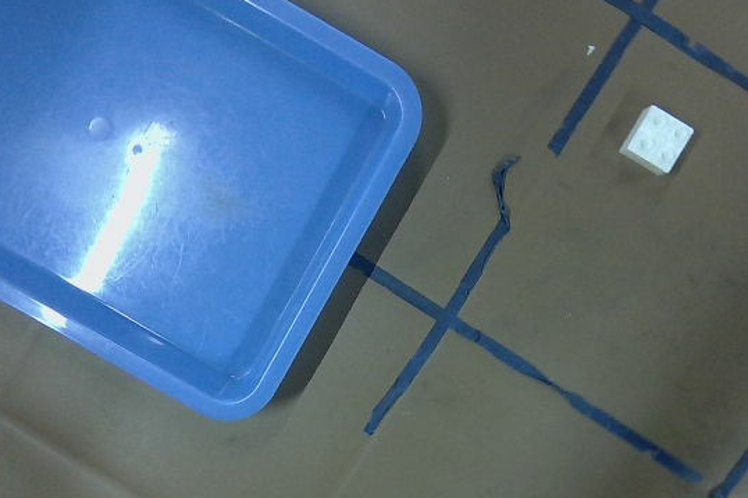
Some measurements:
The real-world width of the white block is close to 3 centimetres.
